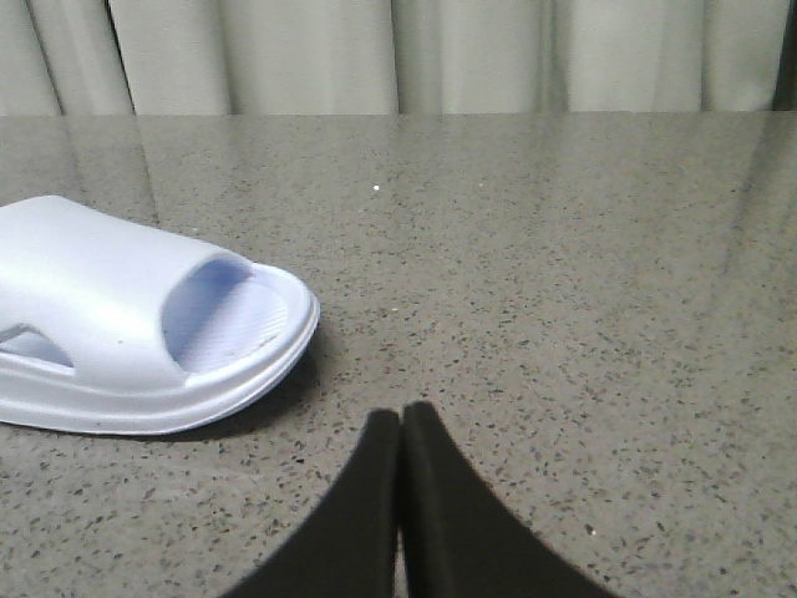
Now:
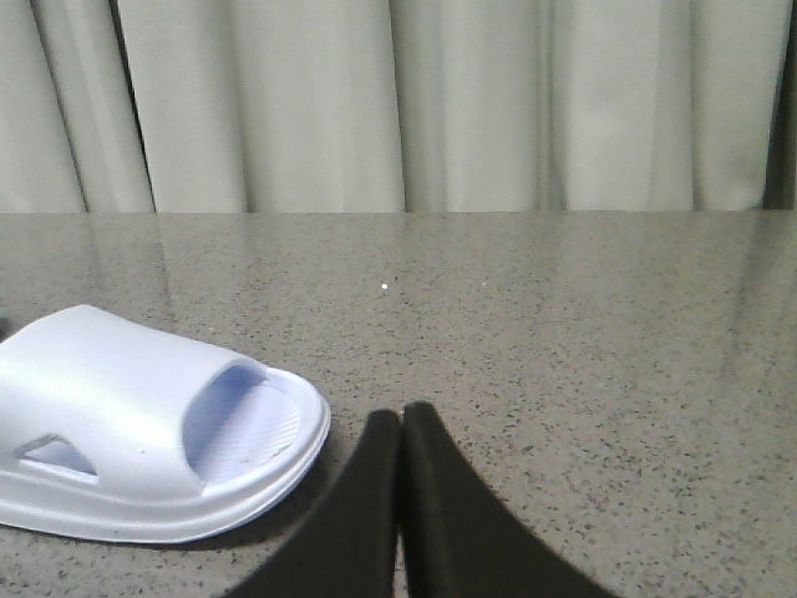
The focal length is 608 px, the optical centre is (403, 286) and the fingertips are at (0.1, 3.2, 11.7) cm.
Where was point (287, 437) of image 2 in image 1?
[274, 330]
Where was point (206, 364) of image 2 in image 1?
[184, 256]
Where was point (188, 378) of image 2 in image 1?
[166, 270]
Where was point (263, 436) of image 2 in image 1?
[249, 330]
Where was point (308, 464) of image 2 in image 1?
[296, 355]
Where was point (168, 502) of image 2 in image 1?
[150, 393]
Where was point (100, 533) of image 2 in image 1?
[81, 426]
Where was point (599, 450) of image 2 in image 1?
[597, 343]
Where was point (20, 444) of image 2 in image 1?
out of view
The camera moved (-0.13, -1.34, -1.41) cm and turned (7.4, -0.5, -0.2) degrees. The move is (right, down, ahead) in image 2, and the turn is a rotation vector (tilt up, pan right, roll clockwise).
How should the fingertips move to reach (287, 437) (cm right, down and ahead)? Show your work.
In image 1: (274, 330)
Lens distortion: small
Without the rotation = (274, 330) rotated by (-7.4, 0.5, 0.2) degrees = (277, 410)
Disparity in y = 410 − 437 = -27 px
Pixels from centre = 410 − 286 = 124 px
Depth = (focal length × move down − pixels from centre × move ahead) / disparity = (608 × (-1.34) − 124 × (-1.41)) / (-27) = (-814.72 − (-174.84)) / (-27) = -639.88 / (-27) = 23.7 cm
Right of the camera = (x − centre x) × depth / focal length = (287 − 403) × 23.7 / 608 = -4.5 cm
Down from the camera = (y − centre y) × depth / focal length = (437 − 286) × 23.7 / 608 = 5.9 cm
Offset = (right, down, depth) − fingertips = (-4.5, 5.9, 23.7) − (0.1, 3.2, 11.7) = (-4.6, 2.7, 12.0) cm
Would closing now pinch that exact spot? no
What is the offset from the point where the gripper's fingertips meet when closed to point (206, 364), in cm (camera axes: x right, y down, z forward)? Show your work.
In image 1: (184, 256)
Lens distortion: small
Without the rotation = (184, 256) rotated by (-7.4, 0.5, 0.2) degrees = (190, 334)
Disparity in y = 334 − 364 = -30 px
Pixels from centre = 334 − 286 = 48 px
Depth = (focal length × move down − pixels from centre × move ahead) / disparity = (608 × (-1.34) − 48 × (-1.41)) / (-30) = (-814.72 − (-67.68)) / (-30) = -747.04 / (-30) = 24.9 cm
Right of the camera = (x − centre x) × depth / focal length = (206 − 403) × 24.9 / 608 = -8.1 cm
Down from the camera = (y − centre y) × depth / focal length = (364 − 286) × 24.9 / 608 = 3.2 cm
Offset = (right, down, depth) − fingertips = (-8.1, 3.2, 24.9) − (0.1, 3.2, 11.7) = (-8.2, 0.0, 13.2) cm
Would closing now pinch that exact spot? no
